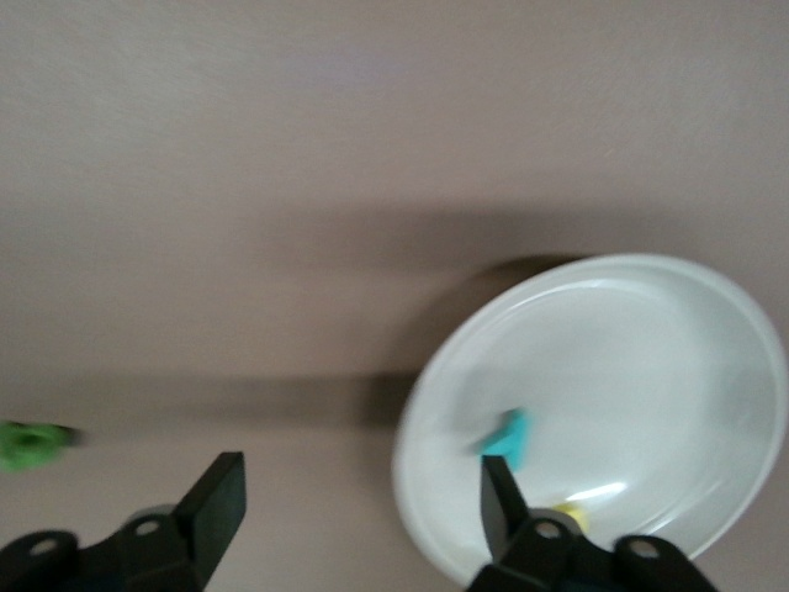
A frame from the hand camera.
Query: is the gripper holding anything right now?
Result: doesn't look like it
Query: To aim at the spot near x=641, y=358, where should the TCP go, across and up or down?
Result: About 5.5 inches to the right and 0.7 inches up.
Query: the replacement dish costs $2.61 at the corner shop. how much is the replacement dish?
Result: $2.61
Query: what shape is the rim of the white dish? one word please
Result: round
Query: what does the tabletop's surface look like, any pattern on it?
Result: it's a plain greyish-beige surface with no printed pattern, just some shadows across it.
